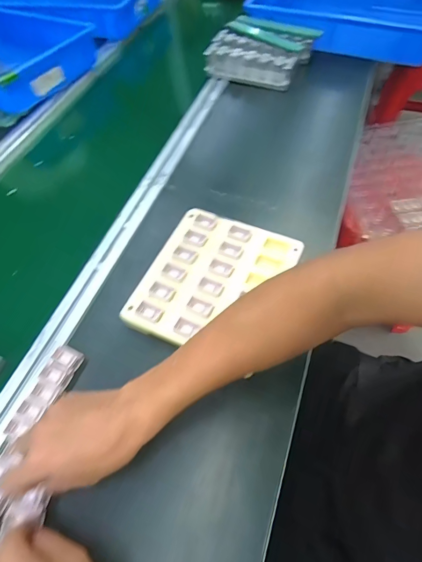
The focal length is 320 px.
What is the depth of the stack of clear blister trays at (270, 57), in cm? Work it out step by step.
Edges: (210, 42), (307, 62)
Real size ~ 22.1 cm
Size in the image = sqrt((307 - 210)**2 + (62 - 42)**2) = 99 px
Distance = focal length * real size / size in the image = 320 * 22.1 / 99 = 71.4 cm
